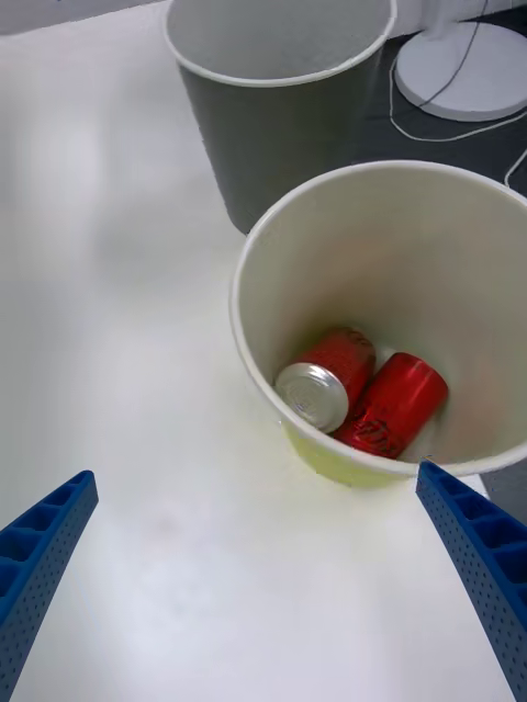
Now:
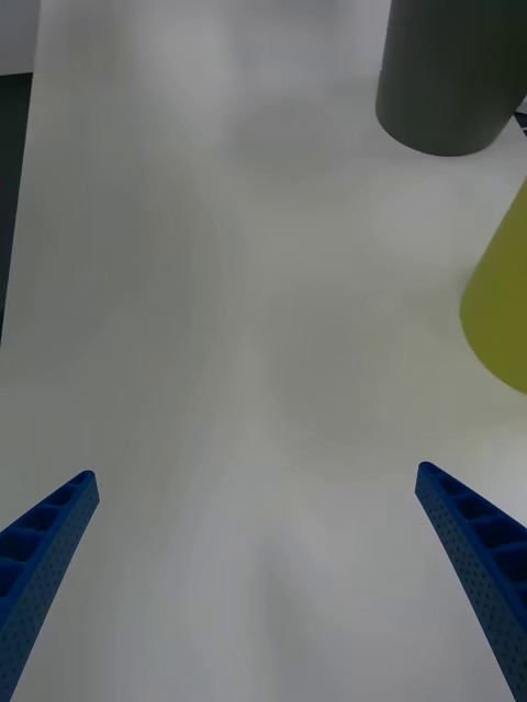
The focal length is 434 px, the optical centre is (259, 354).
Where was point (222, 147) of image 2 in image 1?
[87, 259]
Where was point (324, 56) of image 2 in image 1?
[185, 149]
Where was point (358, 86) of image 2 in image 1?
[214, 176]
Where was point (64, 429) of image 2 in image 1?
out of view
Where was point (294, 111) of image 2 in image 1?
[154, 212]
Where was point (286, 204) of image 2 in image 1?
[139, 311]
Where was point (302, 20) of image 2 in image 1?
[168, 113]
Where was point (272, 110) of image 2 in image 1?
[134, 213]
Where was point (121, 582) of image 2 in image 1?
out of view
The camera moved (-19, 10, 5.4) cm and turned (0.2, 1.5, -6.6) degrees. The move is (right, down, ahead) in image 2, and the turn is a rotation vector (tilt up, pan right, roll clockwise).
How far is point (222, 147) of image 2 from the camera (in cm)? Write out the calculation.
Match in image 1: (87, 259)
Lens distortion: small
With the camera's turn undone = (87, 259) rotated by (-0.2, -1.5, 6.6) degrees = (86, 240)
Disparity in x = 86 − 222 = -136 px
Pixels from centre = 86 − 259 = -173 px
Depth = (focal length × move right − pixels from centre × move ahead) / disparity = (434 × (-19) − (-173) × 5.4) / (-136) = (-8246 − (-934.2)) / (-136) = -7311.8 / (-136) = 53.8 cm
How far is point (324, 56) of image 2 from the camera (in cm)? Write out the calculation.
Match in image 1: (185, 149)
Lens distortion: too large to triangulate
Depth ≈ 61.8 cm
